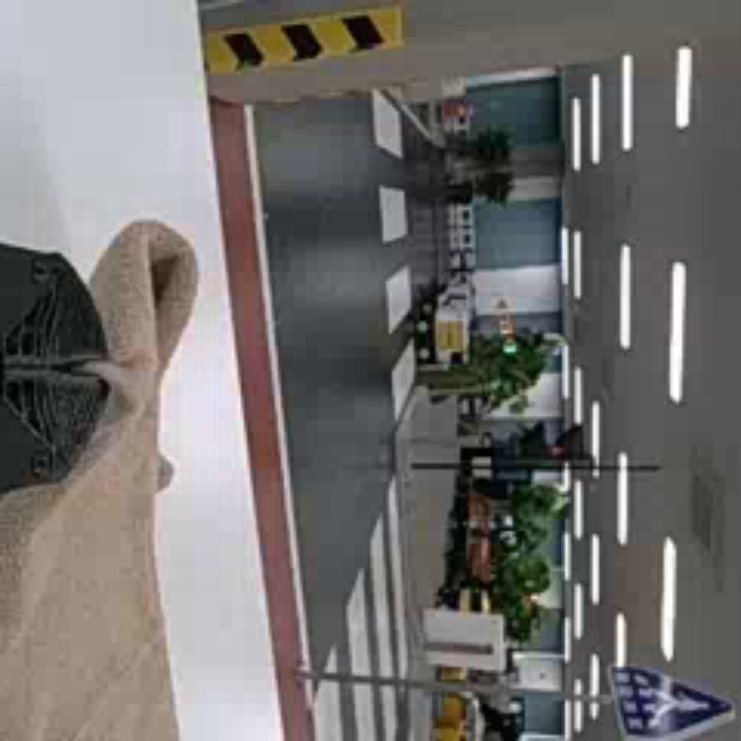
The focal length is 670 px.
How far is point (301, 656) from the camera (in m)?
3.581
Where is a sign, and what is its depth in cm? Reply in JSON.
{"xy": [668, 711], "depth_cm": 293.4}
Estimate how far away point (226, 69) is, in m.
2.120
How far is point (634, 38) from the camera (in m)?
2.219
